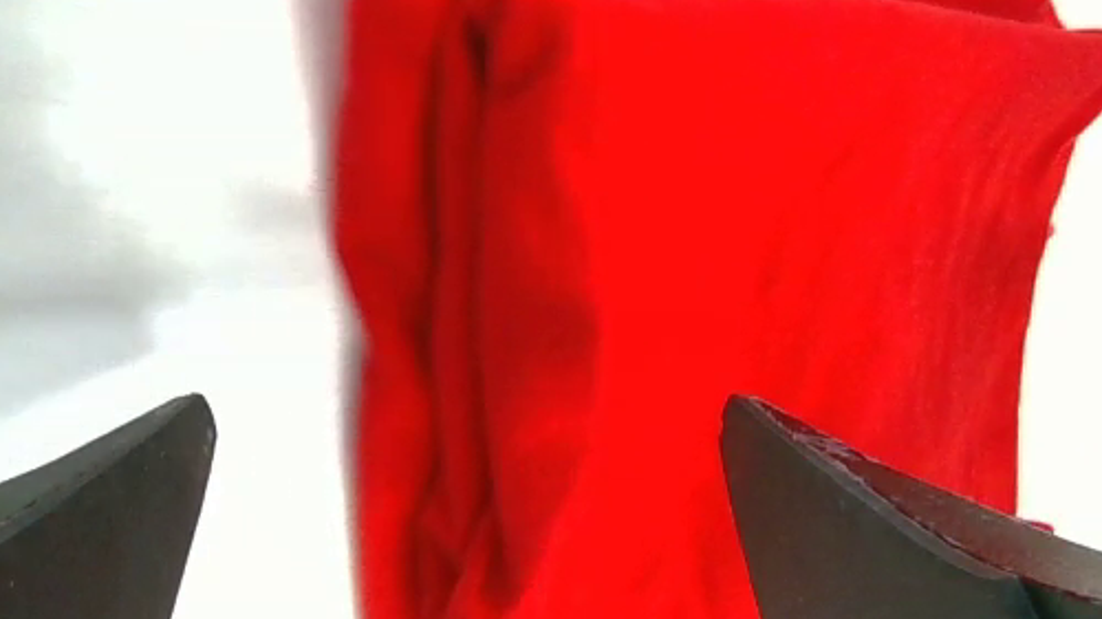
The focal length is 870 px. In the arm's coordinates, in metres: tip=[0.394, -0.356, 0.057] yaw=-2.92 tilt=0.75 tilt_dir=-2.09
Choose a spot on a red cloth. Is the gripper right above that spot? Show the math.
Red cloth: pixel (646, 190)
Going straight down, the gripper lands at: (384, 357)
Offset right in the image ~ 0.043 m
Offset up in the image ~ 0.033 m
Image right, in the arm's axes = (cos(yaw), sin(yaw)) = (cos(-2.92), sin(-2.92)) = (-0.976, -0.220)
Image up, in the arm's axes = (-sin(yaw), cos(yaw)) = (0.220, -0.976)
Move = offset right * image right + offset up * image up = 0.043 * (-0.976, -0.220) + 0.033 * (0.220, -0.976) = (-0.035, -0.042) m
Goal = tip + move = (0.394, -0.356) + (-0.035, -0.042) = (0.359, -0.398) m
Length of the move = sqrt((-0.035)**2 + (-0.042)**2) = 0.055 m
Lined up (within 0.02 m)? 0.055 >= 0.02, so no
